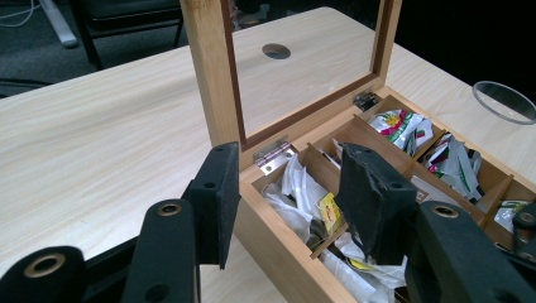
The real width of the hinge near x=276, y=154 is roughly 2.0 cm.
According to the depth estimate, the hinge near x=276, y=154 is 23.0 cm from the camera.
